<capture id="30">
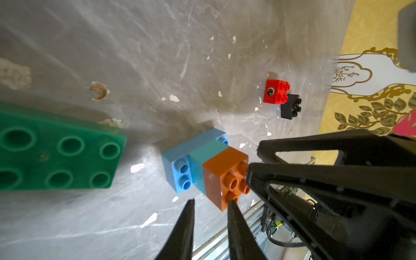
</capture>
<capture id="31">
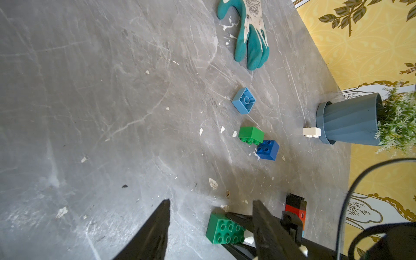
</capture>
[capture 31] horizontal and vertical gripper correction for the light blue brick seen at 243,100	right: 6 centimeters, up: 1 centimeter
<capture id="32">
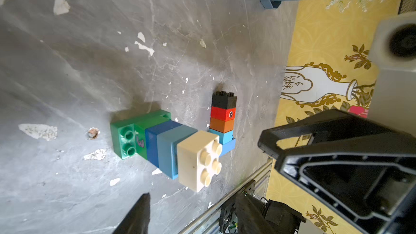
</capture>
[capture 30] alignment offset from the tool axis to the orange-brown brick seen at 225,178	right: 1 centimeter, up: 1 centimeter
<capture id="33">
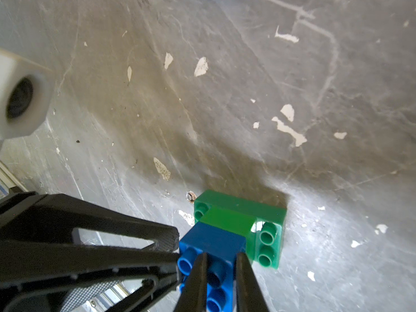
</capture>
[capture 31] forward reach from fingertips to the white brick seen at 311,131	28 centimeters
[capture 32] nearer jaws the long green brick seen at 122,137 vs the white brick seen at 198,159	the white brick
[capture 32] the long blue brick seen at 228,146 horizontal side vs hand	right
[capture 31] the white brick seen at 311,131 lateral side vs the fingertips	right
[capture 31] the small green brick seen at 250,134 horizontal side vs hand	right
